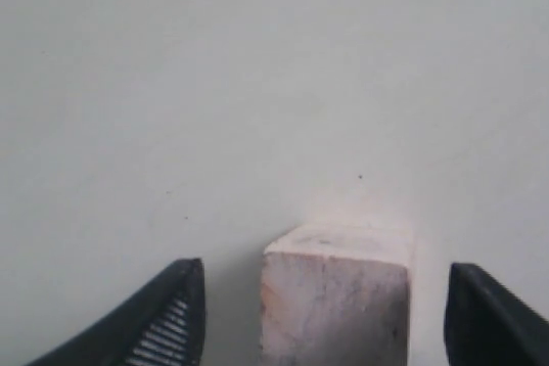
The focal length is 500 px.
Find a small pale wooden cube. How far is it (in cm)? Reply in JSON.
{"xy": [334, 281], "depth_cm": 12.4}
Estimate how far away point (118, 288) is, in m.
0.19
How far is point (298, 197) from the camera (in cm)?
16.9
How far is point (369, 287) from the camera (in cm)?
12.3
